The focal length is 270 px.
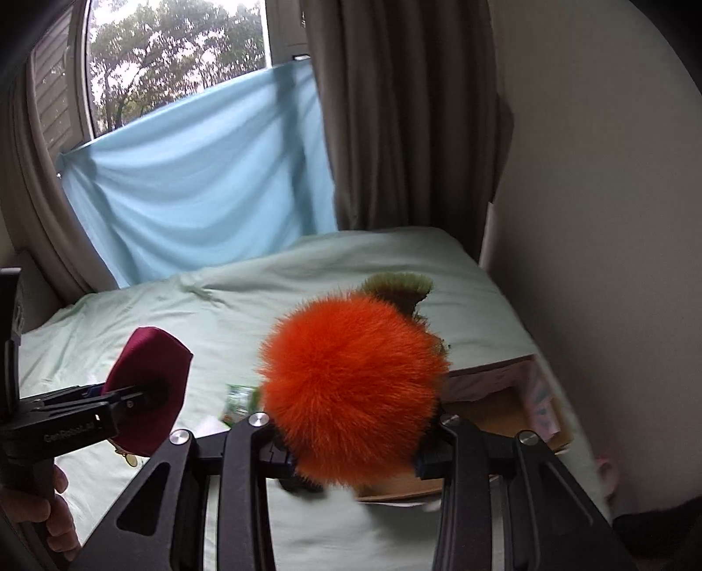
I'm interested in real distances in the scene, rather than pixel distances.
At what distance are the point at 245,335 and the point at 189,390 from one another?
0.622ft

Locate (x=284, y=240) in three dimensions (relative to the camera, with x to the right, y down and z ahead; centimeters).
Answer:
(-27.0, -23.7, 106.0)

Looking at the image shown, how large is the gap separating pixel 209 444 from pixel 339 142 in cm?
75.1

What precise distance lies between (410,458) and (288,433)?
38mm

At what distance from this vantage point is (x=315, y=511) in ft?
1.051

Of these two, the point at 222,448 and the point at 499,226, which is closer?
the point at 222,448

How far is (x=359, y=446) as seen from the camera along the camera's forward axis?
6.7 cm

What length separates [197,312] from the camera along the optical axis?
2.207 ft

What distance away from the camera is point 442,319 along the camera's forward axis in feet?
1.882

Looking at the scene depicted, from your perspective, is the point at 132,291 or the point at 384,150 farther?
the point at 132,291

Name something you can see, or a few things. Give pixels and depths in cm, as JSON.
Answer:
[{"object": "light blue cloth", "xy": [198, 176], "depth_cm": 80.9}]

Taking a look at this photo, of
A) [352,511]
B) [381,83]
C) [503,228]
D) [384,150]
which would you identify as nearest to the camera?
[352,511]

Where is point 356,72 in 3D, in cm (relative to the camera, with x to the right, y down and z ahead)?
(1.2, -57.3, 50.4)

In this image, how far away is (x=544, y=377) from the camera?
331 mm

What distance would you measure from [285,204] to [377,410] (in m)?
1.006

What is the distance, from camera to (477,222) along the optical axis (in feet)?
2.783

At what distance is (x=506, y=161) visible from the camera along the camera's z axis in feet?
2.175

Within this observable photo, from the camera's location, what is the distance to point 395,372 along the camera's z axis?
78 millimetres
